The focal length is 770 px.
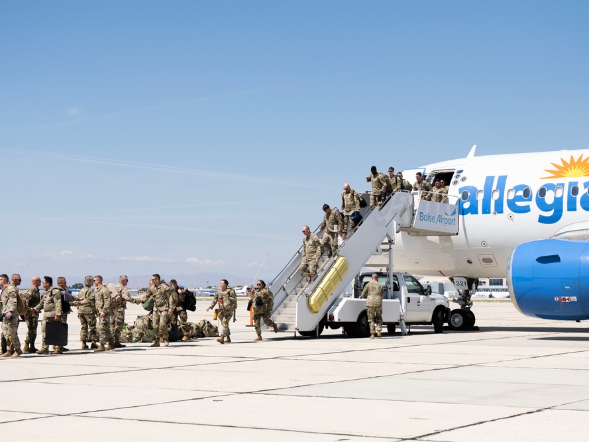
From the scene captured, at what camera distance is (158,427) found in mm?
7994

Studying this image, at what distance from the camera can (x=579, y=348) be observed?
17644mm

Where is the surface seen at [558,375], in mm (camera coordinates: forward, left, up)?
(12391, -4294, -2508)

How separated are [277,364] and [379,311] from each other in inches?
292

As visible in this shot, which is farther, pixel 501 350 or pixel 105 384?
pixel 501 350

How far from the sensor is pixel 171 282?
20.5 meters

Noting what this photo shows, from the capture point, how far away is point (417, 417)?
8.50 meters

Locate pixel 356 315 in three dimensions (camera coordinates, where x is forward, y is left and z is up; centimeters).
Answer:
(2200, -177, -273)

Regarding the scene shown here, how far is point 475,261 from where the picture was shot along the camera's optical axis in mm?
24854

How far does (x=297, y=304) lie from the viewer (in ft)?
67.5

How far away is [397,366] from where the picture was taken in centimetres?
1401

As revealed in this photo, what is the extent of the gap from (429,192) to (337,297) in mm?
4990

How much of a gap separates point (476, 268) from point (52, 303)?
13.9m

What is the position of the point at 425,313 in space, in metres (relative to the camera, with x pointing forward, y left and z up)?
(24.01, -4.10, -2.89)

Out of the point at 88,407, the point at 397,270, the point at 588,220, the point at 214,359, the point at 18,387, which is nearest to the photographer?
the point at 88,407

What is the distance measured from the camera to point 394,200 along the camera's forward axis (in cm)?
2346

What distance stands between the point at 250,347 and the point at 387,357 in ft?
13.8

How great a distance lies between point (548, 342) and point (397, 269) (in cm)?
755

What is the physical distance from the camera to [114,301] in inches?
770

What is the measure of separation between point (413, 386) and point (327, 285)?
32.6 feet

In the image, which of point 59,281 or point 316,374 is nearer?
point 316,374

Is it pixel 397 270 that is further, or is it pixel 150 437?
pixel 397 270

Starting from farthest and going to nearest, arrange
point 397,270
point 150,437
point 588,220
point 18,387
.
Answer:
1. point 397,270
2. point 588,220
3. point 18,387
4. point 150,437
